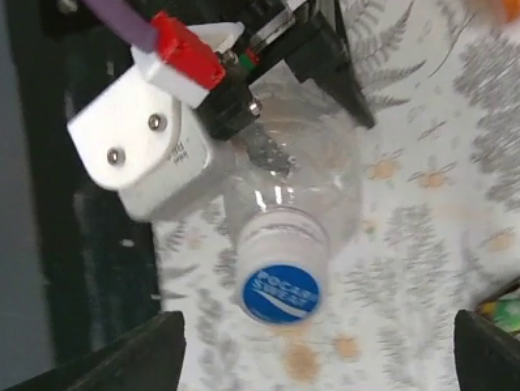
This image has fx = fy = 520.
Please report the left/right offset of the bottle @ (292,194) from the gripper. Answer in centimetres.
left: 1.0 cm
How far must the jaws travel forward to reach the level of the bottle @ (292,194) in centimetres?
5.3 cm
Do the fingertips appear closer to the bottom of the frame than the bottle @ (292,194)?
yes
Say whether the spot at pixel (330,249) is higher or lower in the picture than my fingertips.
higher
